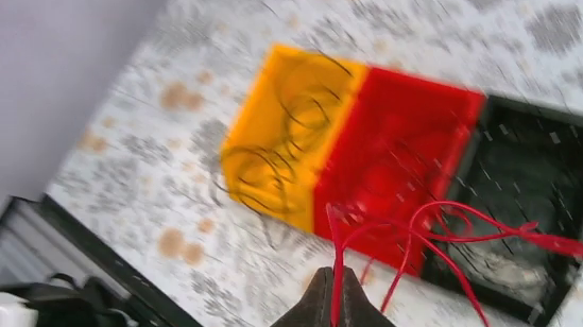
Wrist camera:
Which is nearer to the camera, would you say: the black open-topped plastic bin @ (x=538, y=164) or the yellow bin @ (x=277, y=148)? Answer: the black open-topped plastic bin
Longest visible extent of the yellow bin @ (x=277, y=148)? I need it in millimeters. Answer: 180 mm
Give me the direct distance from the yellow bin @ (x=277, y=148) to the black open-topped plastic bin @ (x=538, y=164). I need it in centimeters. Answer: 29.6 cm
